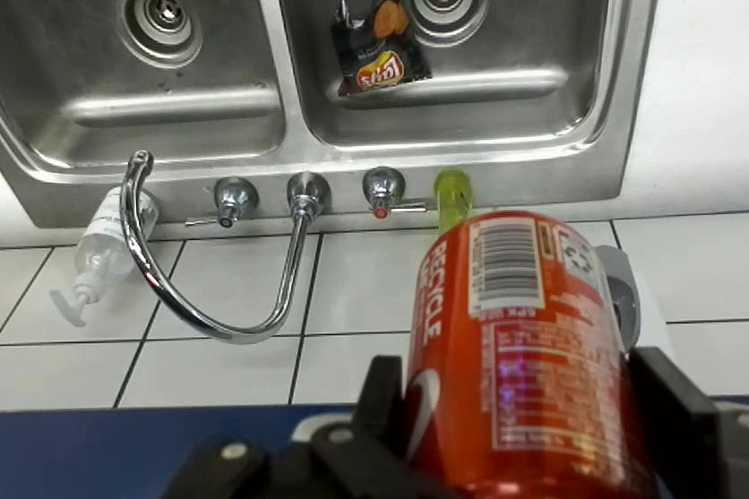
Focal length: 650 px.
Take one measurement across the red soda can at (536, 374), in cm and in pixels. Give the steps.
True size: about 5.0 cm
Opposite edges: (415, 401), (625, 356)
Size in the image = sqrt((625 - 415)^2 + (401 - 356)^2) = 215 px
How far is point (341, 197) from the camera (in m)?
0.896
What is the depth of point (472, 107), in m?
0.889
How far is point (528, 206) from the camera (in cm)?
89.1
